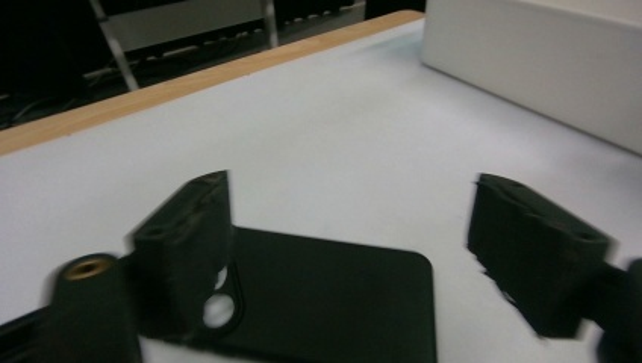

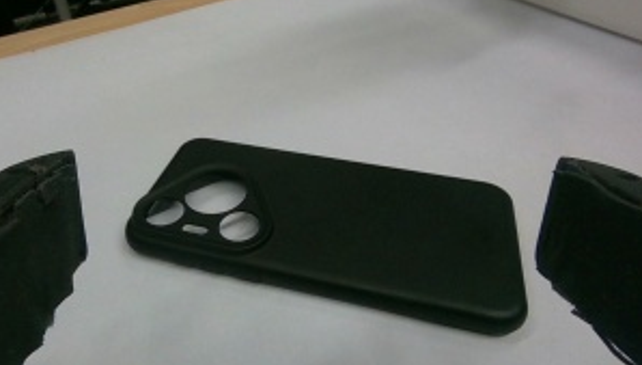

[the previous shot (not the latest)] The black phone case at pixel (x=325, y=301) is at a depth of 18.0 cm.
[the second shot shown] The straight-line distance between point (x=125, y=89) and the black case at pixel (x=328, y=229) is 18.5 cm.
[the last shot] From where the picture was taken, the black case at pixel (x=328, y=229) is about 20.3 cm away.
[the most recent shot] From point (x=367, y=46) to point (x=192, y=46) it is 13.4 cm.
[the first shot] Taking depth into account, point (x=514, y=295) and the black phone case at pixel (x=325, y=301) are 11.4 cm apart.
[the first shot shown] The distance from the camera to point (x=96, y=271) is 6.3 cm.
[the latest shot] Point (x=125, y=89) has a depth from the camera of 30.0 cm.
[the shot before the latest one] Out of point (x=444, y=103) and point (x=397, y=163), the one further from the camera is point (x=444, y=103).
